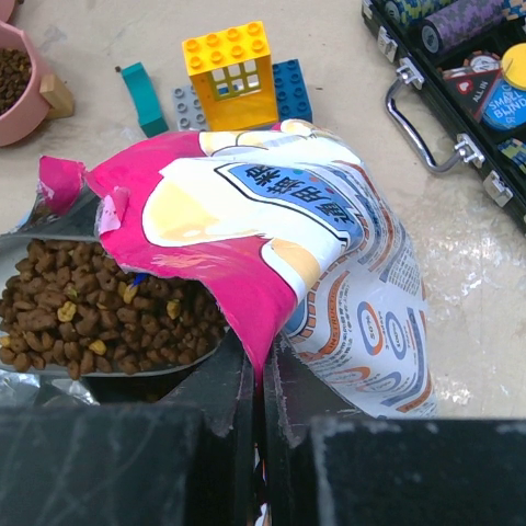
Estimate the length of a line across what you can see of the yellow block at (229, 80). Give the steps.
True size ≈ 6.3 cm
Edges: (194, 88), (272, 71)
Size in pixels = √((272 - 194)² + (88 - 71)²) = 80 px
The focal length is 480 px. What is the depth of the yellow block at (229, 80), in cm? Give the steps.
Depth = focal length × true size / size in pixels = 480 × 6.3 / 80 = 37.8 cm
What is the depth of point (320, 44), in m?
0.507
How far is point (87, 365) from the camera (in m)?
0.194
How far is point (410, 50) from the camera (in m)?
0.447
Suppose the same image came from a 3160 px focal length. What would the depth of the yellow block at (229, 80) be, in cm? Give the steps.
Depth = focal length × true size / size in pixels = 3160 × 6.3 / 80 = 248.8 cm
